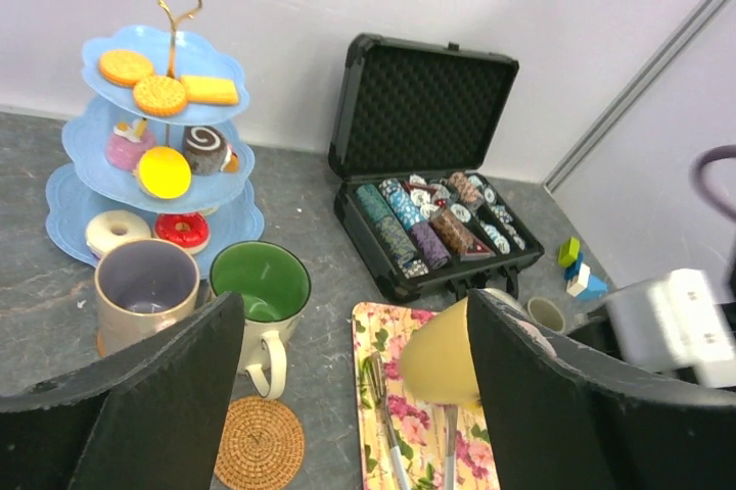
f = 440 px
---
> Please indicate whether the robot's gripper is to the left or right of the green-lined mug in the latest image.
right
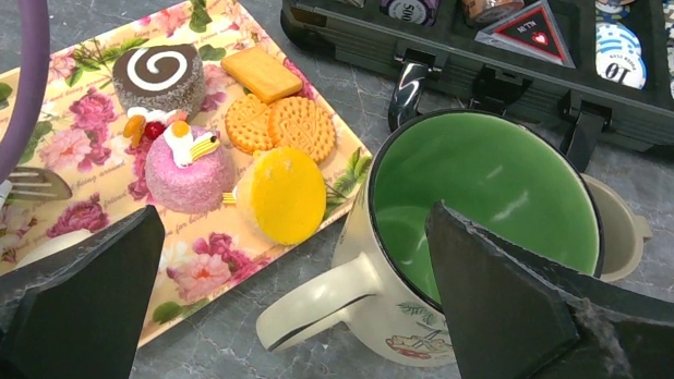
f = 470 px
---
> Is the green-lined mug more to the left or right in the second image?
right
